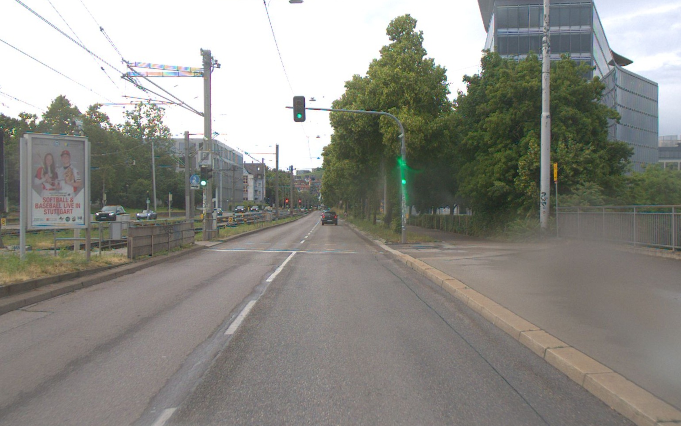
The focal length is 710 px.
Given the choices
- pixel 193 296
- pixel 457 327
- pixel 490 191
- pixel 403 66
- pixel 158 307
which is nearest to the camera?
pixel 457 327

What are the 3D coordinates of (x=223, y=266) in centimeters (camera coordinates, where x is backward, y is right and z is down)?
(-1879, -307, 132)

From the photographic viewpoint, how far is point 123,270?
1573 centimetres

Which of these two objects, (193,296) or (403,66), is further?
(403,66)

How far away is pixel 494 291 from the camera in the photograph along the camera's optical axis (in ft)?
38.4

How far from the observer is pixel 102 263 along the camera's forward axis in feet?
52.7

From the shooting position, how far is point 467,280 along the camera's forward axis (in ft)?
43.6

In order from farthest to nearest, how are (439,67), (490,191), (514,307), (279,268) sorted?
(439,67) → (490,191) → (279,268) → (514,307)

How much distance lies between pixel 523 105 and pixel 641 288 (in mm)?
20950

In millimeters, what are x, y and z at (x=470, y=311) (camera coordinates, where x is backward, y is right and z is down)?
(-10310, 1871, 1354)

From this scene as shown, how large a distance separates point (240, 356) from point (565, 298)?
582cm

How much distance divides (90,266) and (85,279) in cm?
148

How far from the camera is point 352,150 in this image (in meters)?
40.9

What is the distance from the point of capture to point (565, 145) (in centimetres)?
3016

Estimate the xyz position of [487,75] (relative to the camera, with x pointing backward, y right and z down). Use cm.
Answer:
(-3581, 742, -663)

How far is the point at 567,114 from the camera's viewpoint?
102ft

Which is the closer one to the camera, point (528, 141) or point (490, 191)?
point (528, 141)

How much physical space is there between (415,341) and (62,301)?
6.13 metres

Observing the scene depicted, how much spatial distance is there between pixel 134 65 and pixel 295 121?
7.42 metres

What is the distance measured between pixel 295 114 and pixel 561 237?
39.1ft

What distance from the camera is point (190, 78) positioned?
3222 cm

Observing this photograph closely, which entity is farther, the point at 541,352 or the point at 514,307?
the point at 514,307

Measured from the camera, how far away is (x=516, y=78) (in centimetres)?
3249
